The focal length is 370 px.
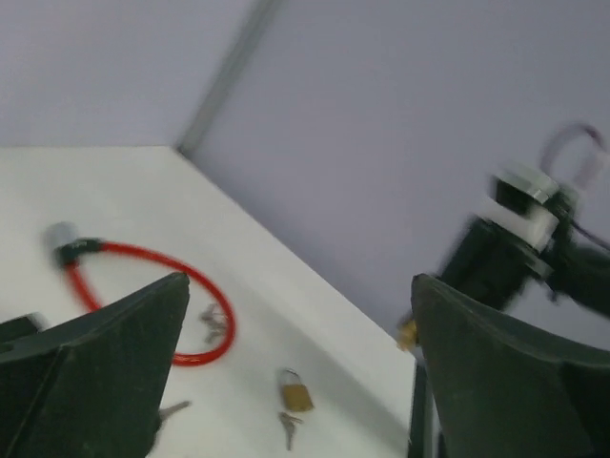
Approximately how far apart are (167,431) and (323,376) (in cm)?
23.2

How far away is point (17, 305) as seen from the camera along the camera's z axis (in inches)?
13.94

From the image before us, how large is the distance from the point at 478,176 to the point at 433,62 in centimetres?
22.8

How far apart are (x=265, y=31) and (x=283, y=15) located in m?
0.048

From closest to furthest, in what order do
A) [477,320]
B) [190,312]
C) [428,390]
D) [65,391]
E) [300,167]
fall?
[65,391] → [477,320] → [190,312] → [428,390] → [300,167]

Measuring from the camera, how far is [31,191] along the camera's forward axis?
48.3cm

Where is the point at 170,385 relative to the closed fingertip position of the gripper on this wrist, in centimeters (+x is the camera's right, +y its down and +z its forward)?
(-13.7, 13.6, 22.8)

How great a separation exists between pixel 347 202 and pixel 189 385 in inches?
20.00

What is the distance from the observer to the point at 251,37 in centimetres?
76.3

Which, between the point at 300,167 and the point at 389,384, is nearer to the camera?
the point at 389,384

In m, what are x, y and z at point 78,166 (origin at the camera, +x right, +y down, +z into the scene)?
(-0.363, -0.107, 0.583)

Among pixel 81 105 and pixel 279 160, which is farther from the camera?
pixel 279 160

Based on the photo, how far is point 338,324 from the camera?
63.5 centimetres

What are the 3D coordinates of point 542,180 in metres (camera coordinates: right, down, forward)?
(0.202, -0.046, 0.314)

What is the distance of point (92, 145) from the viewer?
24.59 inches

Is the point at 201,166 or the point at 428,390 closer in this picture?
the point at 428,390

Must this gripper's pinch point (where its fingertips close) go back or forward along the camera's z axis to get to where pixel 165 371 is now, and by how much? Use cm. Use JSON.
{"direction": "back", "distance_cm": 2.2}

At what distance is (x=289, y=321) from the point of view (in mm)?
570

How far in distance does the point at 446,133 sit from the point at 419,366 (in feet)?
1.442

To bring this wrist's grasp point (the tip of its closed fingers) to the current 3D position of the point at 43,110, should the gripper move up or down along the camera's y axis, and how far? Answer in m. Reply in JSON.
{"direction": "up", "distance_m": 0.190}

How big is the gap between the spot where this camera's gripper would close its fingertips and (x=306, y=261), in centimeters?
70.2

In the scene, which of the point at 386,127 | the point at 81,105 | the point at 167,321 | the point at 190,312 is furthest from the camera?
the point at 386,127

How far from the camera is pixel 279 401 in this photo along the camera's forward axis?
1.435 ft

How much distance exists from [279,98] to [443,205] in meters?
0.404

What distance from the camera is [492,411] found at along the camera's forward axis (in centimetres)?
8.7

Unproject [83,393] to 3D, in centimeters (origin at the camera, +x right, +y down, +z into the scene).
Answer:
(-4.9, 3.5, 8.0)

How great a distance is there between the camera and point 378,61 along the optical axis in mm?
708
